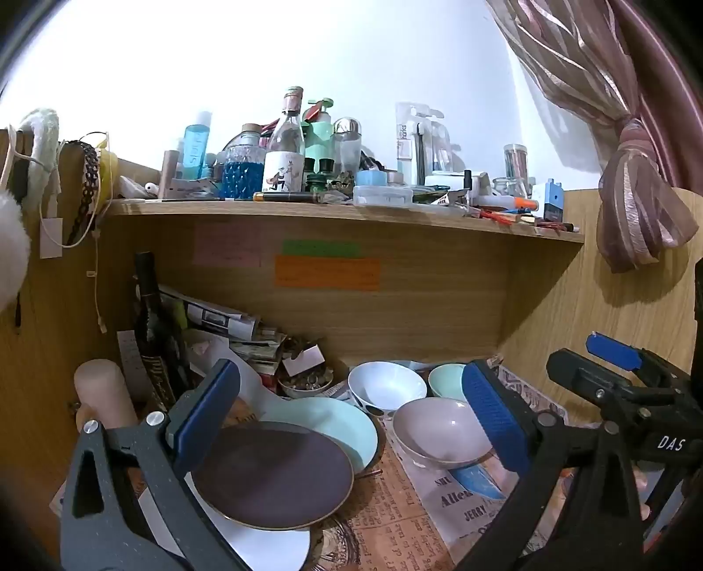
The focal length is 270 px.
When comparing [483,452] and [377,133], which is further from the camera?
[377,133]

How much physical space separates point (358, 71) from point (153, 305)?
578 mm

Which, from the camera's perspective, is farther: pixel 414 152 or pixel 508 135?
pixel 508 135

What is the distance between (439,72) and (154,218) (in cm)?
70.4

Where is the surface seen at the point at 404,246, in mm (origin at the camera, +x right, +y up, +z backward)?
(104, 72, -524)

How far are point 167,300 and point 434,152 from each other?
1.753 ft

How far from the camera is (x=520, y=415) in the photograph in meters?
0.063

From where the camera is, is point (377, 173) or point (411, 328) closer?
point (377, 173)

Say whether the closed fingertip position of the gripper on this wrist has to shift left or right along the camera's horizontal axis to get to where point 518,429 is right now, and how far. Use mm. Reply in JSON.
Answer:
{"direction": "right", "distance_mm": 49}

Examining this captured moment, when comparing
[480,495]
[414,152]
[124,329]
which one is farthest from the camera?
[414,152]

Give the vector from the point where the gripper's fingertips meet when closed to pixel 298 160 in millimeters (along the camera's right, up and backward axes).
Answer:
(-66, 185, -175)

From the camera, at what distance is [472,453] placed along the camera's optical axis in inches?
12.05

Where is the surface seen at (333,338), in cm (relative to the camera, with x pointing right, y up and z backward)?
(-3.7, -11.5, -54.6)

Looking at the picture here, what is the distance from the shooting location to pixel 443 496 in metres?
0.246

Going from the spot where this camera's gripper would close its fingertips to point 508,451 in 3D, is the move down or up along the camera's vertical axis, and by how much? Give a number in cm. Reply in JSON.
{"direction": "down", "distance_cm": 1.7}

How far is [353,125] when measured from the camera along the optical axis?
0.366m

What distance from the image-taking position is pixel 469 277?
555 mm

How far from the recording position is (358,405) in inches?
17.61

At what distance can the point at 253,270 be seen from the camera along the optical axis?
0.499m

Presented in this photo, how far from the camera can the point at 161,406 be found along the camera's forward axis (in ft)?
0.922

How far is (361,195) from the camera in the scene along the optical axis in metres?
0.272

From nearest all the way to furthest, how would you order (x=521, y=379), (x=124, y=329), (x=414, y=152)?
(x=124, y=329) < (x=414, y=152) < (x=521, y=379)

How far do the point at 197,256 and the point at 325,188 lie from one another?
326mm

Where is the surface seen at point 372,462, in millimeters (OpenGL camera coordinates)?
(30, -255, -321)

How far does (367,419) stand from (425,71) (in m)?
0.721

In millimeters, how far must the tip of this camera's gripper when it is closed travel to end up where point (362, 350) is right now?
442

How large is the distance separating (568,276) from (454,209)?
0.954ft
